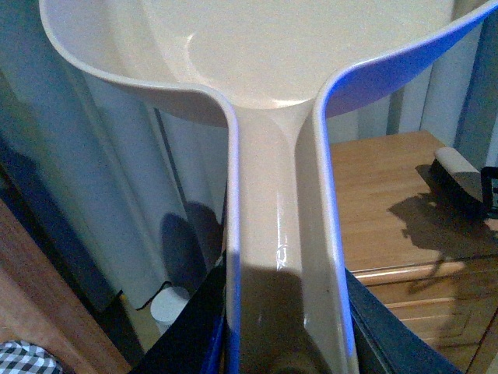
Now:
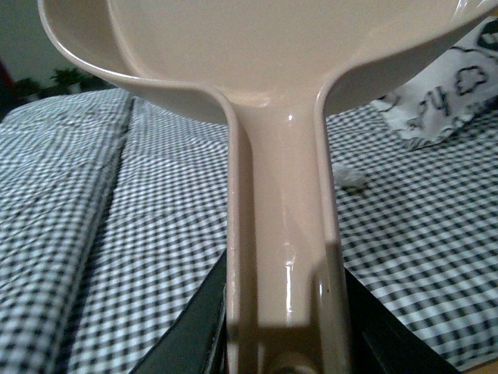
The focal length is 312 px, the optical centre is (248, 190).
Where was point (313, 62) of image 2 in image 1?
[334, 53]
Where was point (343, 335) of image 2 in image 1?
on the gripper
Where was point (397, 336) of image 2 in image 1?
on the gripper
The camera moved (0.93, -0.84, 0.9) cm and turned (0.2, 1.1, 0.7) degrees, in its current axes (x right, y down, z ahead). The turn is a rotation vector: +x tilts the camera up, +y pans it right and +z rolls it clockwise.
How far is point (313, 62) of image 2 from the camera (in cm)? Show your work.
Match in image 1: (334, 53)
Lens distortion: small
Without the rotation = (334, 53) rotated by (-0.2, -1.1, -0.7) degrees = (326, 54)
Shift in x = 326 - 313 = 13 px
Pixels from centre = 326 - 248 = 78 px
Depth = (focal length × move right - pixels from centre × move ahead) / shift = (312 × 0.93 - 78 × 0.9) / 13 = (290.16 - 70.2) / 13 = 219.96 / 13 = 16.9 cm
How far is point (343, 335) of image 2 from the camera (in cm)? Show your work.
Match in image 1: it moves with the camera, so can't triangulate
Depth ≈ 6.8 cm
